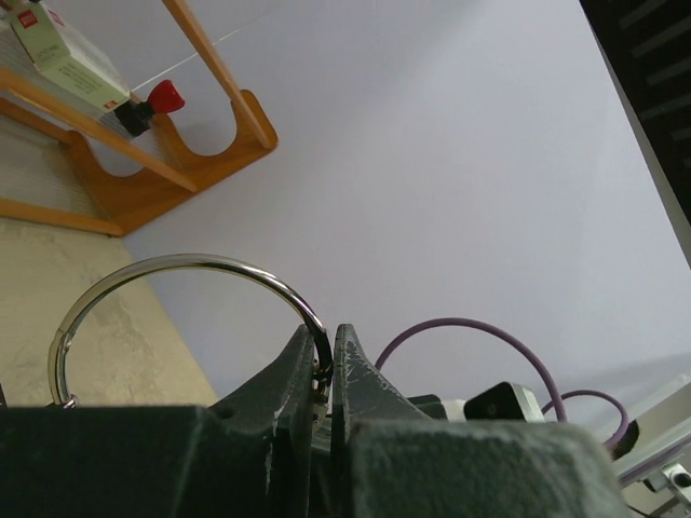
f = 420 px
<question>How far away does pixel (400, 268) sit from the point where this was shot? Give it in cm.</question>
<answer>76.0 centimetres</answer>
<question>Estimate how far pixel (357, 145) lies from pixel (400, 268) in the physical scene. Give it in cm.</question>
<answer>23.3 centimetres</answer>
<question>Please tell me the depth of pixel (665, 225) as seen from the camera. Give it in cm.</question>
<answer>81.1 centimetres</answer>
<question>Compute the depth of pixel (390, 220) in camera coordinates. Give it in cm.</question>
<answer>75.7 centimetres</answer>
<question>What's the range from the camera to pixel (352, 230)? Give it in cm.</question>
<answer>75.1 centimetres</answer>
